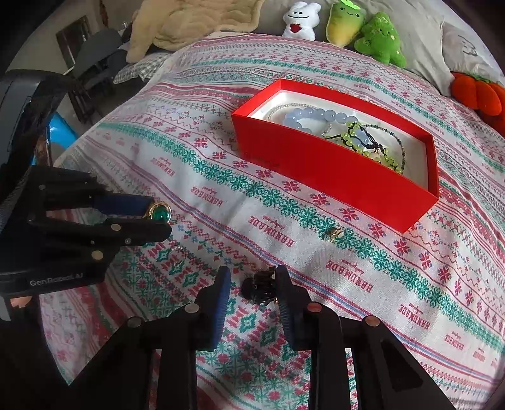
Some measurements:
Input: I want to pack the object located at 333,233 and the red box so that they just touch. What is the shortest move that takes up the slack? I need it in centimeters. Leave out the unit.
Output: 2.5
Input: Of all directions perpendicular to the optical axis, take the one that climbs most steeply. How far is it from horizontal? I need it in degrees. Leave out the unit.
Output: 35
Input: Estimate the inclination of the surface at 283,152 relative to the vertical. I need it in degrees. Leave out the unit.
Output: 1
